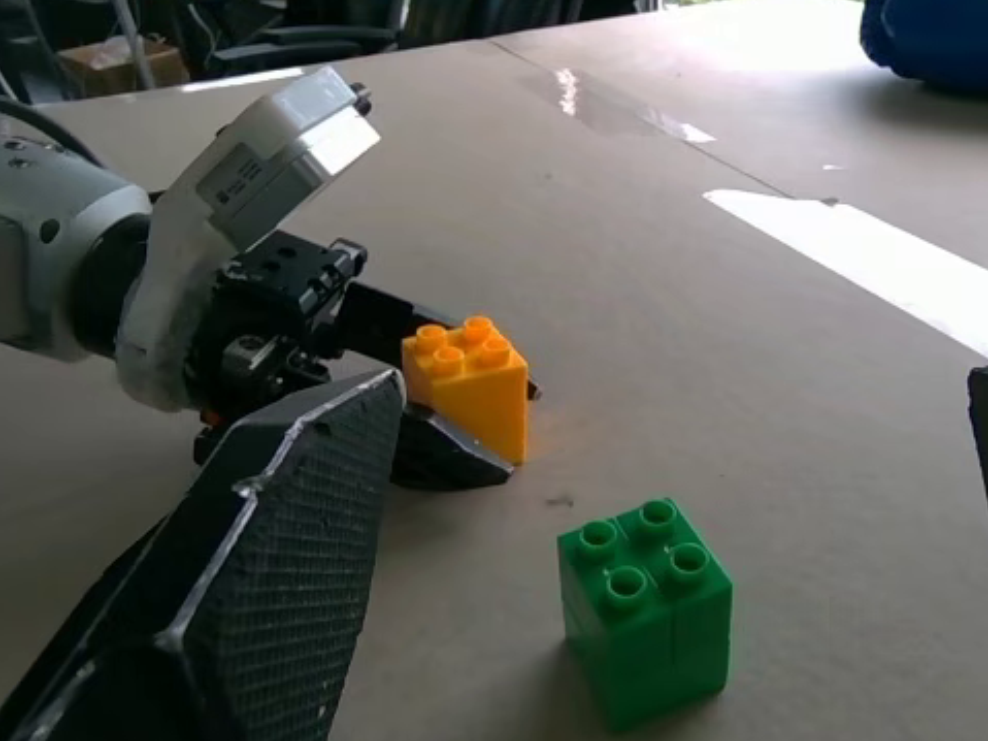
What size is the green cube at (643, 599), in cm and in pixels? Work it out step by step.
Actual span: about 4.7 cm
Opposite edges: (611, 517), (686, 705)
Apparent span = sqrt((686 - 611)^2 + (705 - 517)^2) = 202 px
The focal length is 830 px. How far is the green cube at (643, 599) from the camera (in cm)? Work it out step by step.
Distance = focal length * actual span / apparent span = 830 * 4.7 / 202 = 19.3 cm
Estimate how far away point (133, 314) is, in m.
0.23
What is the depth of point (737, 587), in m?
0.22
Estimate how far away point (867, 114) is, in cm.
55.8
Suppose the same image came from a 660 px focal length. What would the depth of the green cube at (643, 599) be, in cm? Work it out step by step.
Distance = focal length * actual span / apparent span = 660 * 4.7 / 202 = 15.4 cm
